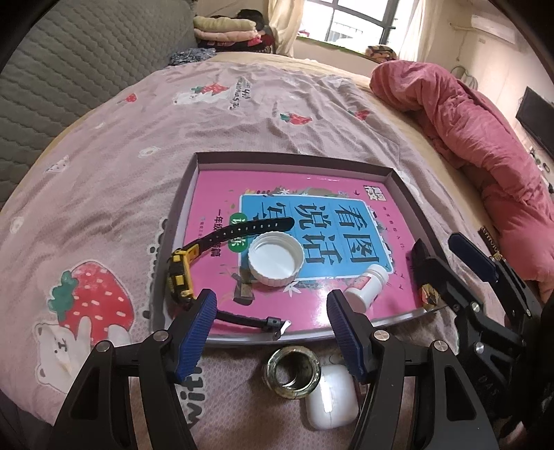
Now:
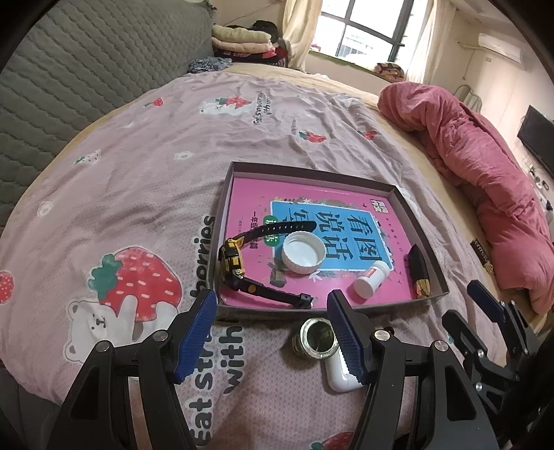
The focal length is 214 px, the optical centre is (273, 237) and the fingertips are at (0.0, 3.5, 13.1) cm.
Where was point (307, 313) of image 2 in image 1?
[274, 345]
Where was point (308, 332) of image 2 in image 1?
[277, 366]
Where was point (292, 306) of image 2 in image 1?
[259, 330]
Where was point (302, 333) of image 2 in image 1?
[269, 369]
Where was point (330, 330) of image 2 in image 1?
[310, 358]
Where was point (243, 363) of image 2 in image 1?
[204, 397]
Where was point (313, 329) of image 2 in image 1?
[286, 360]
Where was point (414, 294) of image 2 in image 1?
[419, 302]
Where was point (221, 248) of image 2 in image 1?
[168, 261]
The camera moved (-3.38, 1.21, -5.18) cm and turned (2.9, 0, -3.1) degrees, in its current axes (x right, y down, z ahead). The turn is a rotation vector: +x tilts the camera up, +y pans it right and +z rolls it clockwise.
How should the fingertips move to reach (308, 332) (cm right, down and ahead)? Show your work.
In image 1: (277, 366)
Lens distortion: too large to triangulate
Estimated depth ≈ 18.0 cm
Right of the camera ≈ 3.2 cm
Down from the camera ≈ 8.7 cm
Offset = (right, down, depth) - fingertips = (3.2, 8.7, 18.0) - (0.0, 3.5, 13.1) = (3.2, 5.2, 4.9) cm
Would the fingertips close on that exact spot? no
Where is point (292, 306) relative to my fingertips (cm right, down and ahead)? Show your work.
In image 1: (259, 330)
Lens distortion: small
With the camera's turn undone = (259, 330) rotated by (-2.9, 0, 3.1) degrees = (253, 342)
Parallax in x = 253 - 292 = -39 px
Pixels from centre = 253 - 273 = -20 px
Depth = (focal length · move right - pixels from centre · move ahead) / parallax = (214 · (-3.38) - (-20) · (-5.18)) / (-39) = (-723.32 - 103.6) / (-39) = -826.92 / (-39) = 21.2 cm
Right of the camera ≈ 2.0 cm
Down from the camera ≈ 7.1 cm
Offset = (right, down, depth) - fingertips = (2.0, 7.1, 21.2) - (0.0, 3.5, 13.1) = (2.0, 3.6, 8.1) cm
Would the fingertips close on that exact spot? no
